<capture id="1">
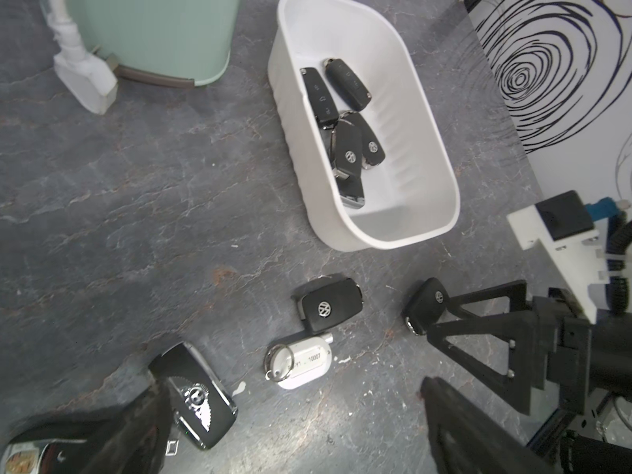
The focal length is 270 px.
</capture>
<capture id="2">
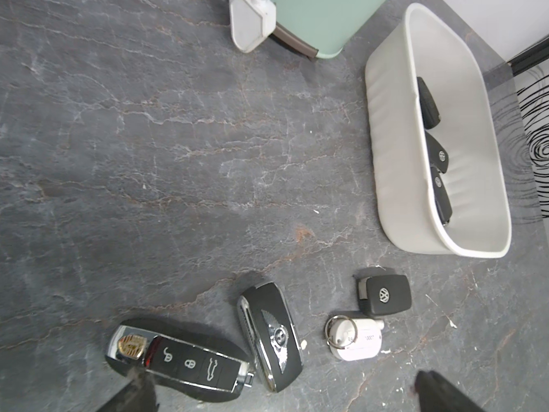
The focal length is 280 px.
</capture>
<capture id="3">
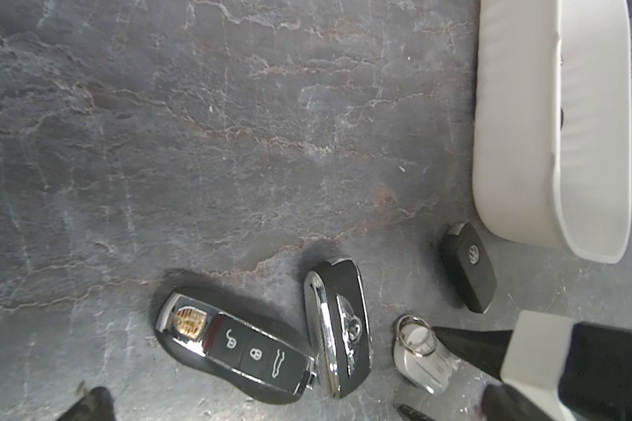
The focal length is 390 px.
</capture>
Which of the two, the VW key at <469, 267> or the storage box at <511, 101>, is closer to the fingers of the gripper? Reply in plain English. Checking the VW key at <469, 267> against the storage box at <511, 101>, the one nearer my gripper is the VW key.
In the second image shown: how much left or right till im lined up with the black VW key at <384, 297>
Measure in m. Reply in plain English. The left-right offset of the black VW key at <384, 297> with respect to the end effector is 0.089 metres right.
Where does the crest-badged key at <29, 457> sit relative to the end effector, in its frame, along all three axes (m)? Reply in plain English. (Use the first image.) To bring the fingertips to the crest-badged key at <29, 457>, the gripper must move 0.141 metres left, 0.071 metres down and 0.013 metres forward.
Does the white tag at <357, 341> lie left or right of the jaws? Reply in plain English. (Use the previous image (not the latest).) Measured against the claw, the white tag at <357, 341> lies right.
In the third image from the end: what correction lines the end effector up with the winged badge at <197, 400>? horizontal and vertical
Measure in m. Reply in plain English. To aim the arm at the winged badge at <197, 400>, jog it 0.064 metres left and 0.078 metres down.
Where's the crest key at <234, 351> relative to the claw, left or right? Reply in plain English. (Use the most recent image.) Relative to the end effector, the crest key at <234, 351> falls on the left.
